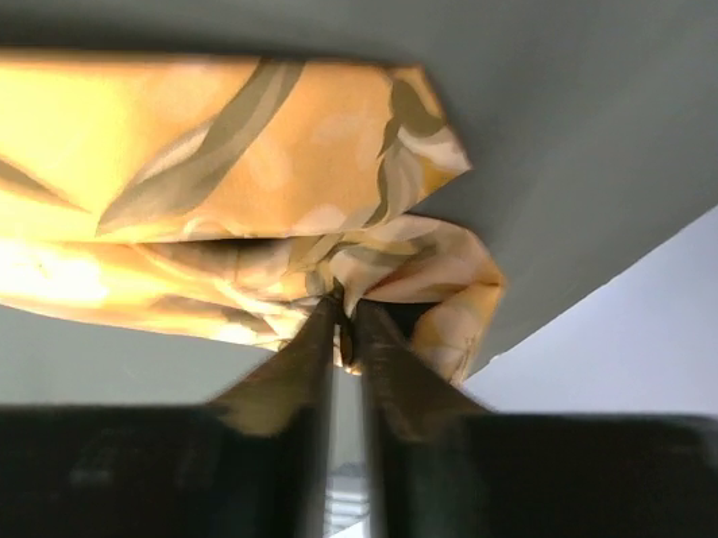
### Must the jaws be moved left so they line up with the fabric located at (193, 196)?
yes

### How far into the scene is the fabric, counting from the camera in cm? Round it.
10 cm

